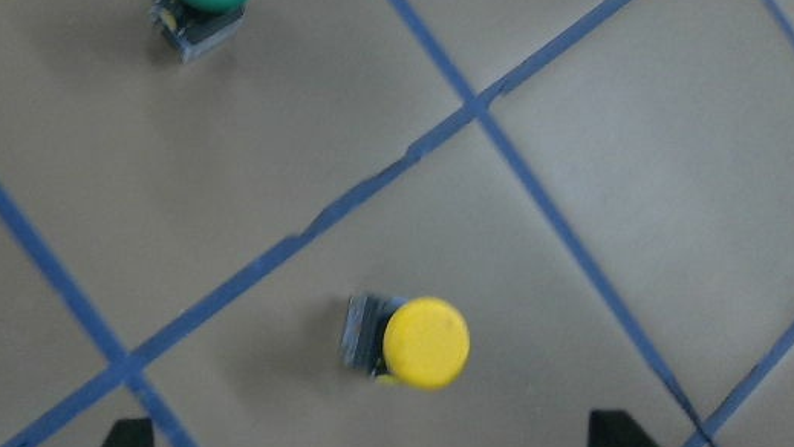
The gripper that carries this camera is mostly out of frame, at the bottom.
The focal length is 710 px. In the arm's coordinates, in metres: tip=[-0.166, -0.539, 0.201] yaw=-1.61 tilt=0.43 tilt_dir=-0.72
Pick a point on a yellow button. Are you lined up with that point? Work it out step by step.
Yellow button: at (427, 339)
Where the gripper would land: (231, 383)
Offset right in the image ≈ 0.070 m
Offset up in the image ≈ 0.020 m
Image right, in the arm's axes = (cos(yaw), sin(yaw)) = (cos(-1.61), sin(-1.61)) = (-0.039, -0.999)
Image up, in the arm's axes = (-sin(yaw), cos(yaw)) = (0.999, -0.039)
Move = offset right × image right + offset up × image up = 0.070 × (-0.039, -0.999) + 0.020 × (0.999, -0.039) = (0.017, -0.071) m
Target = tip + move = (-0.166, -0.539) + (0.017, -0.071) = (-0.149, -0.610) m
Length of the move = √(0.017² + (-0.071)²) = 0.073 m
Lined up (within 0.02 m)? 0.073 ≥ 0.02, so no
